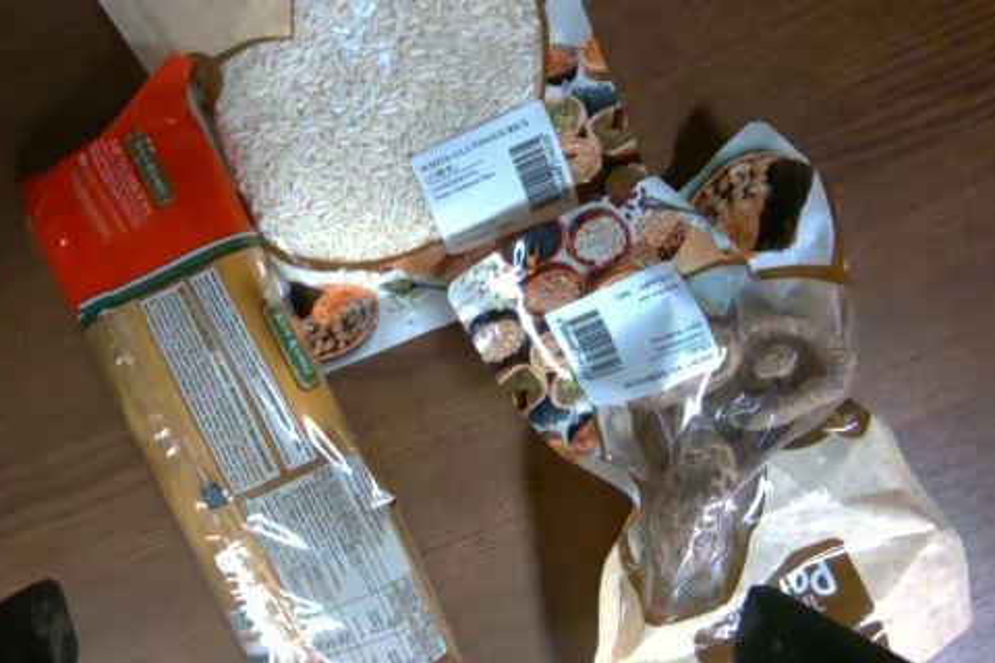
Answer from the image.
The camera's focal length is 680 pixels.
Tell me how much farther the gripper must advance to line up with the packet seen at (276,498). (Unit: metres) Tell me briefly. Roughly 0.12 m.
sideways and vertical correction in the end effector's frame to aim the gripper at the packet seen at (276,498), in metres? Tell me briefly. It's 0.05 m to the left and 0.07 m down.
